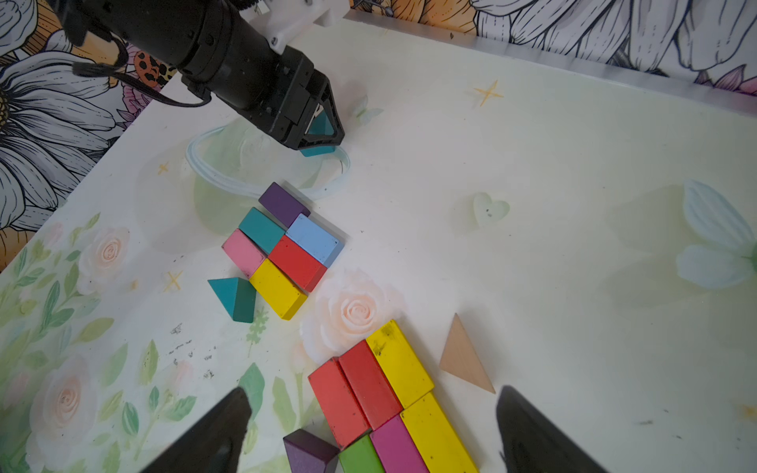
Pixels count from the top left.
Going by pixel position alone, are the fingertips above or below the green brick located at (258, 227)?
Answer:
below
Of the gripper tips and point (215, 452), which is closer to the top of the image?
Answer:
the gripper tips
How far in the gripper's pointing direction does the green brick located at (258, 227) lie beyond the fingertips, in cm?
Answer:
21.3
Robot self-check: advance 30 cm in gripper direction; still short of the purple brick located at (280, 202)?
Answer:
no
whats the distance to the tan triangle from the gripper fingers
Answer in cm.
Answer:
12.4
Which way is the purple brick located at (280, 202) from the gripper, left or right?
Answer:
left
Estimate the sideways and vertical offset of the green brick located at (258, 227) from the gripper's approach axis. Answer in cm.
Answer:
13.0 left, 2.7 down
